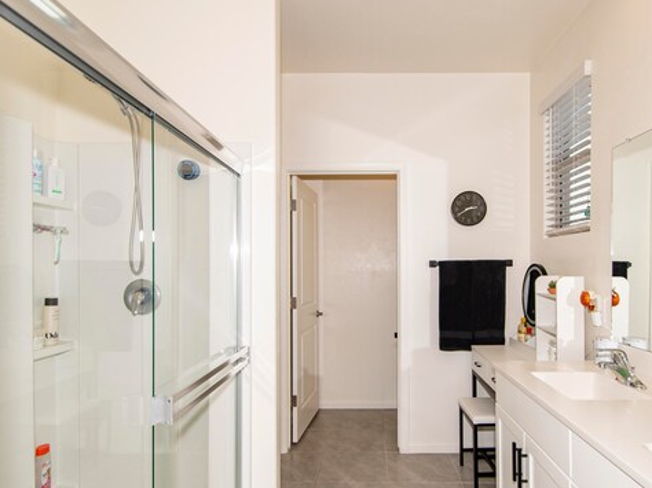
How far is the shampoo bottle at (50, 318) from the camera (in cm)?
148.8
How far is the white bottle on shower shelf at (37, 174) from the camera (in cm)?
147.9
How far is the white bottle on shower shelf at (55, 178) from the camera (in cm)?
154.1
